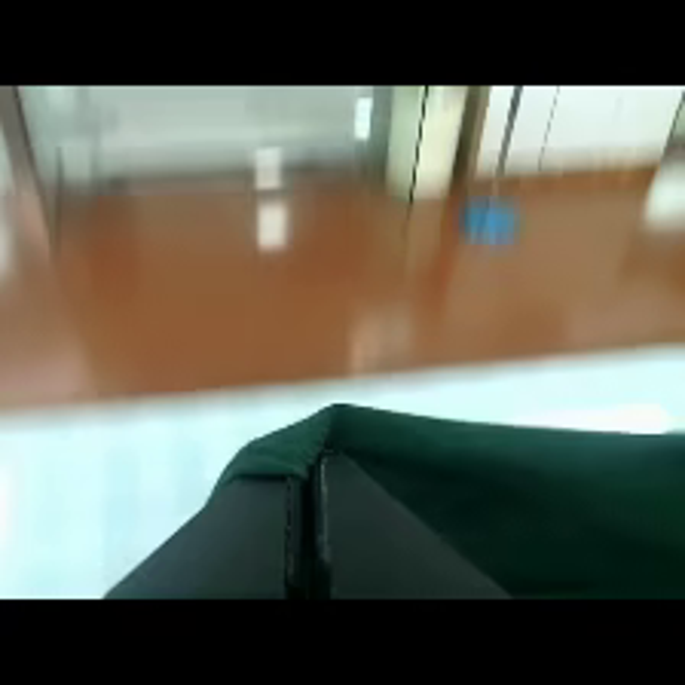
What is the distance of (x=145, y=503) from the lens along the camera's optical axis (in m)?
0.775

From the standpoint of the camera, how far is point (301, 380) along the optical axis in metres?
0.925

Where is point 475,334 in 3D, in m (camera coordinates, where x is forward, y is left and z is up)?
(1.008, -0.214, 0.027)

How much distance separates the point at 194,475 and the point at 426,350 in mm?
357

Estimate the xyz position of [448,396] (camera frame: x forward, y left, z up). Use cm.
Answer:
(91.7, -16.1, -5.2)

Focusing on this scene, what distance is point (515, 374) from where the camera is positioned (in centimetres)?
95.1

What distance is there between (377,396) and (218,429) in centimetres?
20.1

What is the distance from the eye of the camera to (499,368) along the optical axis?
0.959 metres

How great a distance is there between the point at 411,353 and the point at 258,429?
240 millimetres

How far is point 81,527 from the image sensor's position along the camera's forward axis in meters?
0.745

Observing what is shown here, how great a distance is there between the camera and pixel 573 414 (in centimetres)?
90.1

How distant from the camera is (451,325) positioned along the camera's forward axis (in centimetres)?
102.0

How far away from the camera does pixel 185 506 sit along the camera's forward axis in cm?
77.5

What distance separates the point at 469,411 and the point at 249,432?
27.0 centimetres

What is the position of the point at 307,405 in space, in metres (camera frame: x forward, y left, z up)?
(0.893, 0.014, -0.062)

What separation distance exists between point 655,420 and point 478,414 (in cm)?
21.8

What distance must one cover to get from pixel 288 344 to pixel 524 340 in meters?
0.321

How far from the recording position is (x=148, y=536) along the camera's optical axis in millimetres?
742
